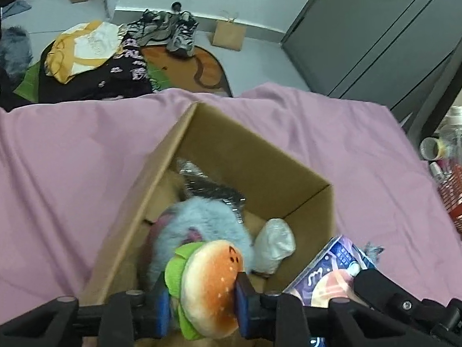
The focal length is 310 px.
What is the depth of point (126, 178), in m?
0.303
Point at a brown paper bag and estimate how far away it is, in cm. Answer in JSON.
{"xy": [229, 34], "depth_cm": 125.5}
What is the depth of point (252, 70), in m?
1.288
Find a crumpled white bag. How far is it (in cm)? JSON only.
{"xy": [273, 241], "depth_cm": 28.3}
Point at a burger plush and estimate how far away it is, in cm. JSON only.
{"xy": [208, 288], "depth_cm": 12.7}
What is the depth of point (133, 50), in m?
0.860
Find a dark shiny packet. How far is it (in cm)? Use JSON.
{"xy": [208, 186], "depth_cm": 30.1}
